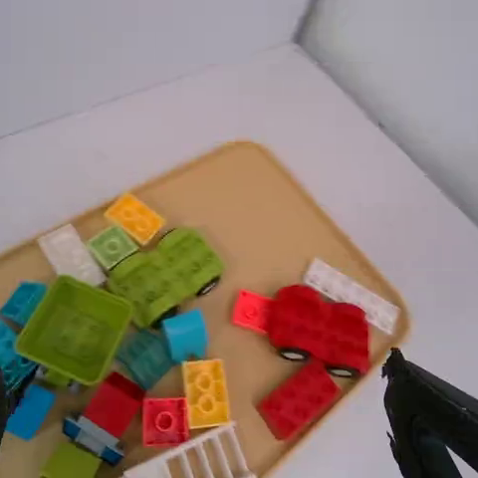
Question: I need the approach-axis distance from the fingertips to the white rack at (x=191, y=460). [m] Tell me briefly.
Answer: Approx. 0.111 m.

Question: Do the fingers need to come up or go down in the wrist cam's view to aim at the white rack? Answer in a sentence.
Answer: Shift down.

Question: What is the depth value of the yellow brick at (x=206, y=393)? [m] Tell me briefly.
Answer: 0.297 m.

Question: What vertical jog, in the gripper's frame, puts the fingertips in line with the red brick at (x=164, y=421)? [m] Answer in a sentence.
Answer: Move the gripper 0.169 m down.

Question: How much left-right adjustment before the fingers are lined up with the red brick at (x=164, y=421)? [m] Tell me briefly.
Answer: 0.023 m to the left, more or less.

